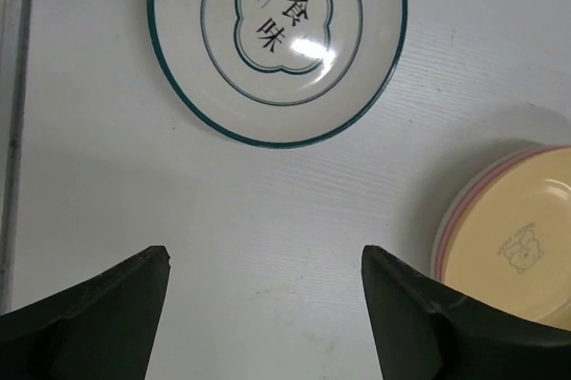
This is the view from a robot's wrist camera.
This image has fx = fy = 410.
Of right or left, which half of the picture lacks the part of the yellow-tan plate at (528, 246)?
left
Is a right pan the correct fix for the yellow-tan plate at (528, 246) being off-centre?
yes
